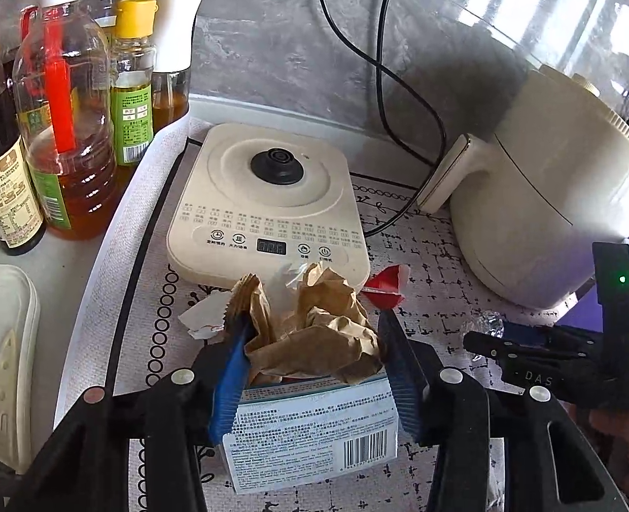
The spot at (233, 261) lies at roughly 9.0 inches from the camera.
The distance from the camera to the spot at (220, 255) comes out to 9.0 inches.
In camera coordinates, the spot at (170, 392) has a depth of 2.7 inches.
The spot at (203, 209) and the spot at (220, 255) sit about 2.0 inches from each other.
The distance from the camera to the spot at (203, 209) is 9.9 inches.
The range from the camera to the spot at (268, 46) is 11.6 inches.
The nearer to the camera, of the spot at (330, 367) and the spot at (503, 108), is the spot at (330, 367).
